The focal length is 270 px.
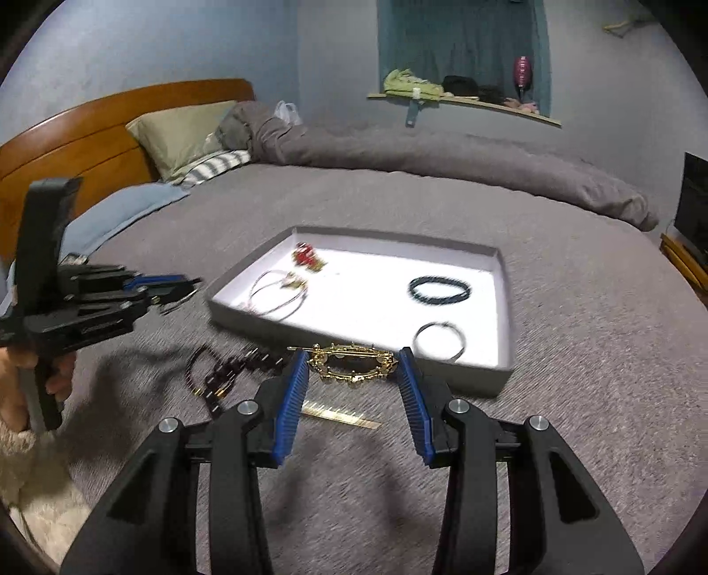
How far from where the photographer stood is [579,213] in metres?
0.516

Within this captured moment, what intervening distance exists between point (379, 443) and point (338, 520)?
59mm

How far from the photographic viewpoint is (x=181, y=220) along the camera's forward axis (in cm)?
56.8

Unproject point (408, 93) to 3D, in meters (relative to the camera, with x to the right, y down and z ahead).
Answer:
(0.447, -1.536, 1.690)

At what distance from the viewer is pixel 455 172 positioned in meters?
0.703

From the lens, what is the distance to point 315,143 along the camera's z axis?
2.846 ft

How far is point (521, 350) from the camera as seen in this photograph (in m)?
0.209

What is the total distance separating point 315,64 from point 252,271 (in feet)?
8.038

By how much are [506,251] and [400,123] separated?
202.2 centimetres

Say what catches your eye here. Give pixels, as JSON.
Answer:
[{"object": "gold brooch", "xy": [352, 365]}]

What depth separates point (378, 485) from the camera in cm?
13.4

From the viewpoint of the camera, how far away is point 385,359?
4.77 inches

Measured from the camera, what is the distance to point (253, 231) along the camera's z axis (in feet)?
1.514

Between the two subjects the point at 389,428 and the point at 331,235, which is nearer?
the point at 389,428

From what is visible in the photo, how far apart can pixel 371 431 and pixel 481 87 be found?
2516 millimetres

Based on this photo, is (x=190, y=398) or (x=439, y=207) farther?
(x=439, y=207)

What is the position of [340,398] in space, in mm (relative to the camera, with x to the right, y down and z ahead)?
(-8, 80, 190)

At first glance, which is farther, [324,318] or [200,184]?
[200,184]
